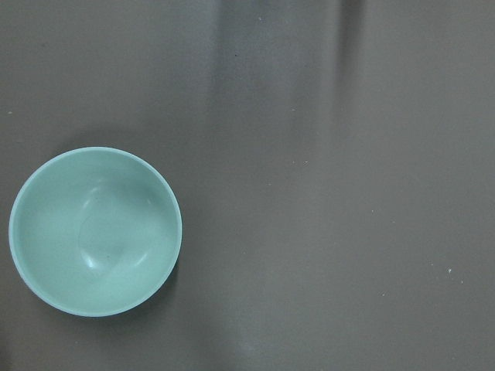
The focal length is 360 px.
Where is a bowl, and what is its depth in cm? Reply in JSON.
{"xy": [95, 226], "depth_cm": 33.2}
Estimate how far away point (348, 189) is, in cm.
35.6
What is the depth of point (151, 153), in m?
0.34
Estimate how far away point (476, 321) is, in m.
0.36
